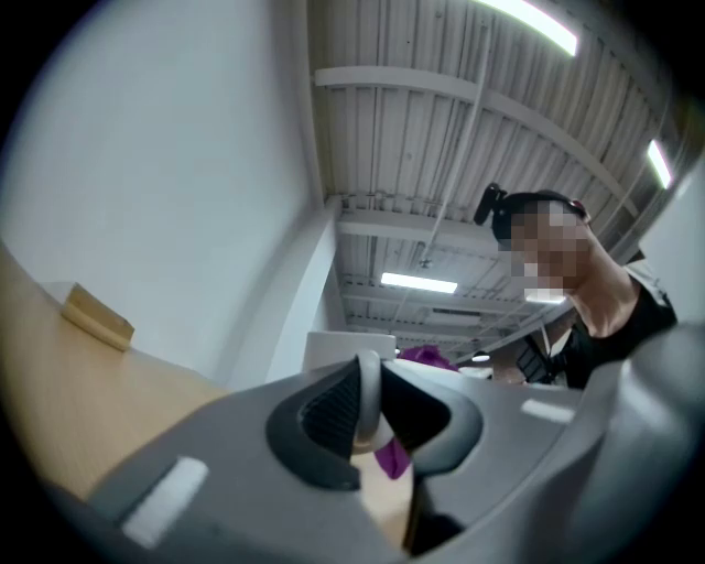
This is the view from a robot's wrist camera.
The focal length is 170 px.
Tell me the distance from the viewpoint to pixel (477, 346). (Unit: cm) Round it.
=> around 427 centimetres
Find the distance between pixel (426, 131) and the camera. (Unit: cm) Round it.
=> around 122 centimetres
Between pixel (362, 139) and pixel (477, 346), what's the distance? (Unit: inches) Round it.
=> around 226 inches
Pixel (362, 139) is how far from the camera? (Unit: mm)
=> around 1375 millimetres
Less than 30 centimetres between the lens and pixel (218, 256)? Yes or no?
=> no
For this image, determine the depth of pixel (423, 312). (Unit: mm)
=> around 3892 millimetres
